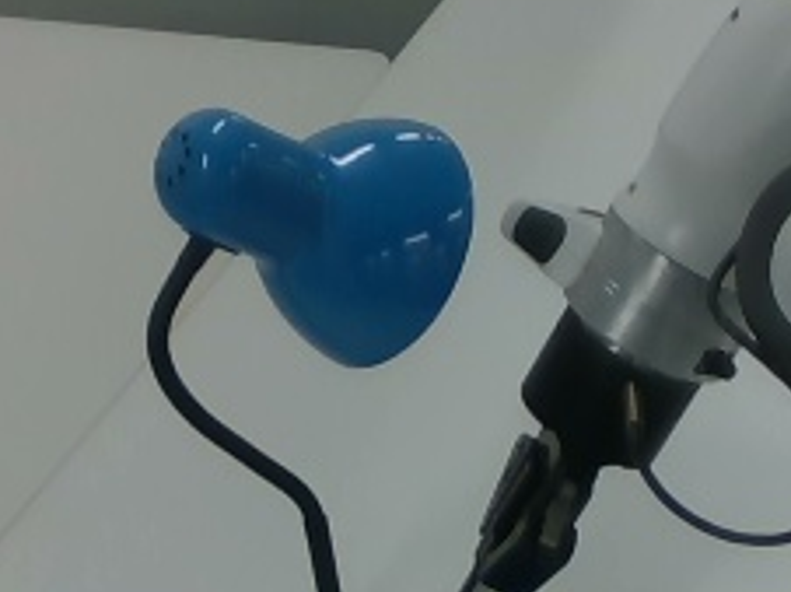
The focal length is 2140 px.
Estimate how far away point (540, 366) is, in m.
1.005
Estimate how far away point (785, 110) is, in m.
0.915
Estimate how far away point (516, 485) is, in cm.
102.3
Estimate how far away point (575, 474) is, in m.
0.998
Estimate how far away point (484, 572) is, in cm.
102.8
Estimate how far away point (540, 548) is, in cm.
98.9
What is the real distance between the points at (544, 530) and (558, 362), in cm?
7.8
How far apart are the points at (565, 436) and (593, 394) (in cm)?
2.4
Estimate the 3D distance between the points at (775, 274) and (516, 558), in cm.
21.3
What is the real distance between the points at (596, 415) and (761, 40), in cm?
18.3
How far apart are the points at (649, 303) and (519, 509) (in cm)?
12.6
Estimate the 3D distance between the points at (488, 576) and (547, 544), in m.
0.046
